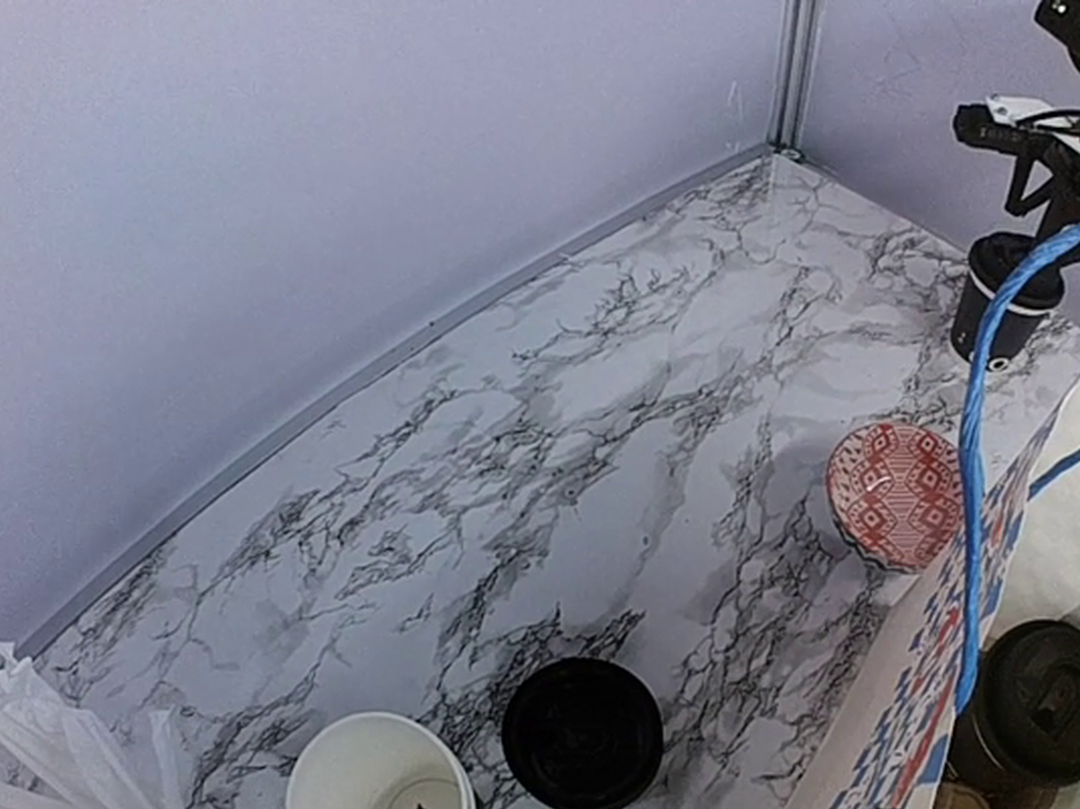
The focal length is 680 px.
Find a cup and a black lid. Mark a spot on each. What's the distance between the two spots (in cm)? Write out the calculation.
Cup: at (375, 767), depth: about 32.6 cm
Black lid: at (581, 723), depth: about 38.3 cm
Offset in the image plane: about 10.7 cm
Depth offset = 38.3 - 32.6 = 5.7 cm
Distance = sqrt(offset in the image plane^2 + depth offset^2) = sqrt(10.7^2 + 5.7^2) = 12.1 cm
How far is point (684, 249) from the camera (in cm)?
66.4
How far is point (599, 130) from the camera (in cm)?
61.5
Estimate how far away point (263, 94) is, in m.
0.357
